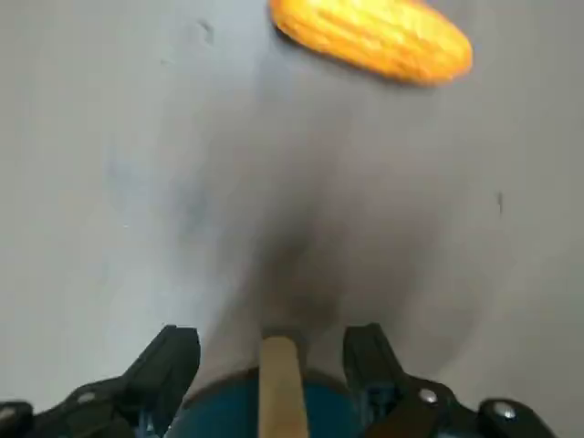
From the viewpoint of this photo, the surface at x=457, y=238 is 12.2in away.
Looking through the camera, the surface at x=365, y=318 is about 13.2in away.
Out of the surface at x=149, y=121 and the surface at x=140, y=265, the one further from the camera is the surface at x=140, y=265.
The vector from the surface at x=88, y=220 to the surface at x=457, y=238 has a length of 12.1in.
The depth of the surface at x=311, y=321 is 13.0in.
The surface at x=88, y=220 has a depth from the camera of 10.7in.
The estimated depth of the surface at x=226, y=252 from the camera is 11.6in.
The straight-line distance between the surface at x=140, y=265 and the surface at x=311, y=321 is 6.3in.
